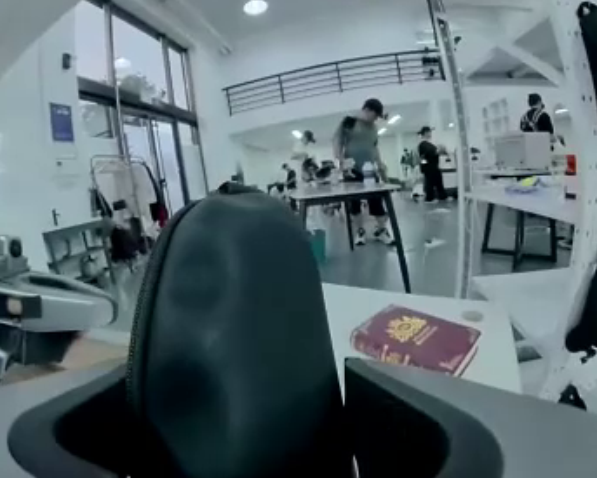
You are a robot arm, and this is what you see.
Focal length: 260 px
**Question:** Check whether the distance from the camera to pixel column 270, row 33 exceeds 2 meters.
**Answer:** yes

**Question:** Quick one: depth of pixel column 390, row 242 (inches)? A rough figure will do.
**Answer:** The depth is 115 inches.

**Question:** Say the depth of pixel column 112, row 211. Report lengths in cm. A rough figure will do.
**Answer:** It's about 233 centimeters away.

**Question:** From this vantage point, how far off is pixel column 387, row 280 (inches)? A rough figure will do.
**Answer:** I'd estimate 82 inches.

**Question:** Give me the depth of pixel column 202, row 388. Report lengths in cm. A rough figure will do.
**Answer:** I'd estimate 7 centimeters.

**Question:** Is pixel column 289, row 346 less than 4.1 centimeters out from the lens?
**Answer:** no

